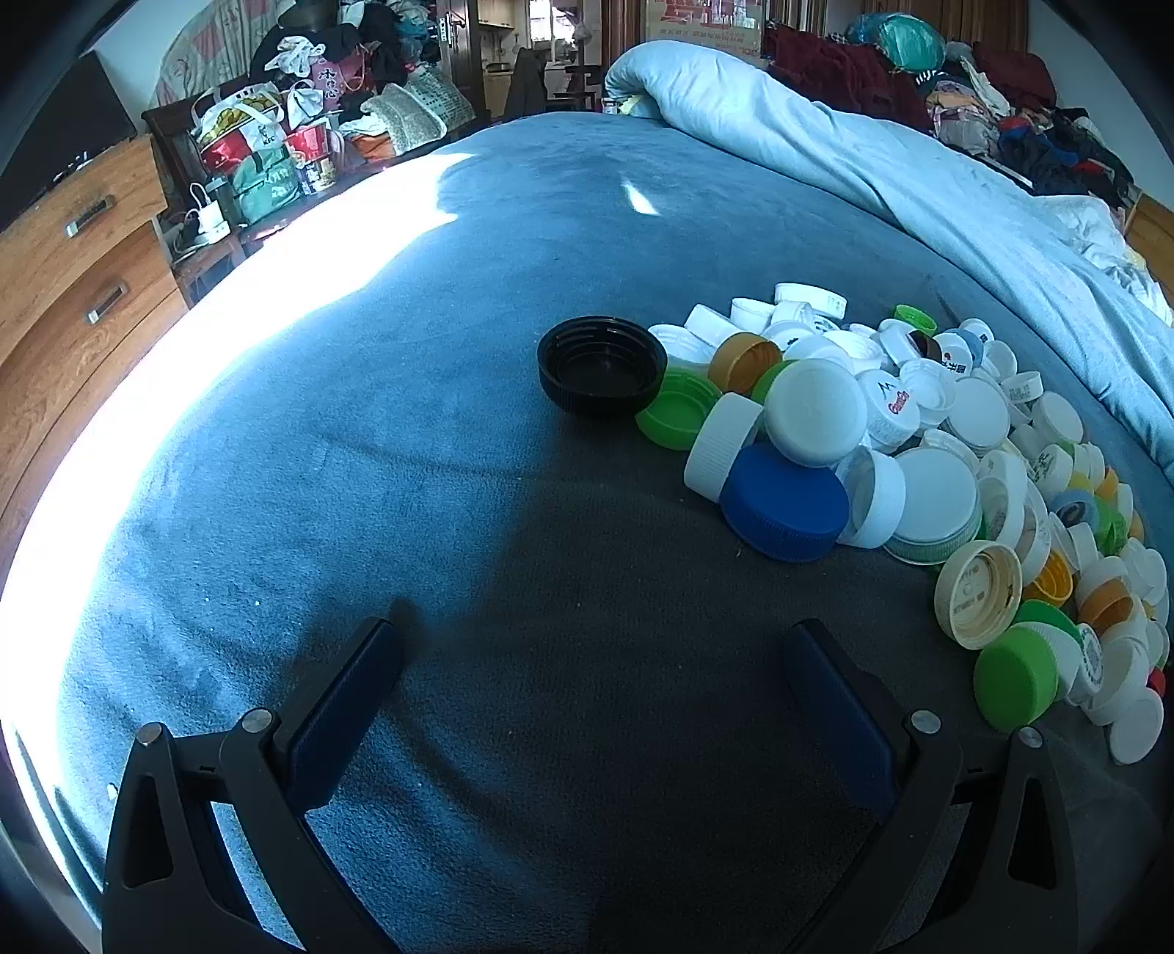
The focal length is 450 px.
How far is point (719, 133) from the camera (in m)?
0.560
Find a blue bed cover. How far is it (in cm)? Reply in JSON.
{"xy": [367, 440], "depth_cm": 14.9}
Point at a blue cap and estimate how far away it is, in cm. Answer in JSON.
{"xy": [785, 503], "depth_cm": 11.6}
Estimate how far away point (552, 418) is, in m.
0.154
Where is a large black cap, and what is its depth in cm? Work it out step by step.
Location: (602, 366)
Edge pixels: (538, 366), (667, 366)
Size in the image = 667 - 538 = 129 px
True size ~ 4.0 cm
Depth = focal length * true size / size in the image = 450 * 4.0 / 129 = 14.0 cm
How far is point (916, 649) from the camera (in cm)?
9.9
